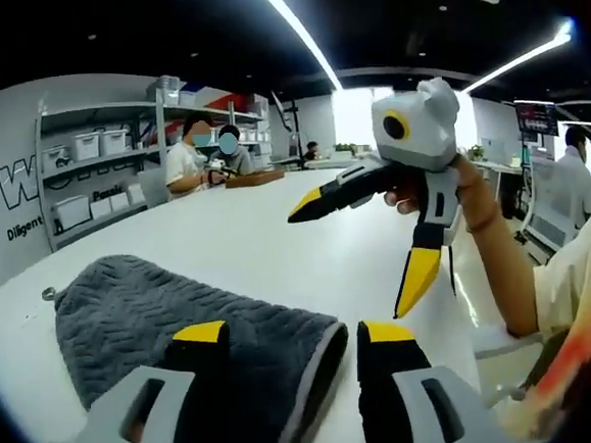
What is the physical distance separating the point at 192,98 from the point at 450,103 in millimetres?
3302

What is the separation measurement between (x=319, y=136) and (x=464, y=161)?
20.251 feet

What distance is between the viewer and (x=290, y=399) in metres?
0.090

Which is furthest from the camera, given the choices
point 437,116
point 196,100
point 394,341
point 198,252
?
point 196,100

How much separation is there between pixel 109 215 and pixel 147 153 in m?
1.132

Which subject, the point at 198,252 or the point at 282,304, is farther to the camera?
the point at 198,252

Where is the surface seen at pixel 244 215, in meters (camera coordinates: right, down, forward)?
(-0.135, -0.015, 0.564)

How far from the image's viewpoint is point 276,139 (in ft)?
19.572

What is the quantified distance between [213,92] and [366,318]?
15.776 ft

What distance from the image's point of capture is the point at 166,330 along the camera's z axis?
0.141 metres

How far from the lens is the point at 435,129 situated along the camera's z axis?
0.140 metres

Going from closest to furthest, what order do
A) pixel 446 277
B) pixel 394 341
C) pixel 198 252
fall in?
pixel 394 341, pixel 446 277, pixel 198 252

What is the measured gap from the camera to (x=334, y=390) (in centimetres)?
10.9

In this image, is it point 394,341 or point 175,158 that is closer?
point 394,341

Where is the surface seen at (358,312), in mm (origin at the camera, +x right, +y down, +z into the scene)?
(60, 85, 183)

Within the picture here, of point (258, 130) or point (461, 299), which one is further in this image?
point (258, 130)

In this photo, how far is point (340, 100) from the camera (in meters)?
5.343

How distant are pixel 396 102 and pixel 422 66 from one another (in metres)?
5.447

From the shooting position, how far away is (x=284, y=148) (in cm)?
596.1

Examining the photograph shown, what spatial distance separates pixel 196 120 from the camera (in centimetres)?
149.2

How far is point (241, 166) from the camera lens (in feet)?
6.641

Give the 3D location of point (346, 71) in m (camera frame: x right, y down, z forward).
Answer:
(1.257, -3.647, 4.248)

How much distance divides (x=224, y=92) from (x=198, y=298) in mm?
5003
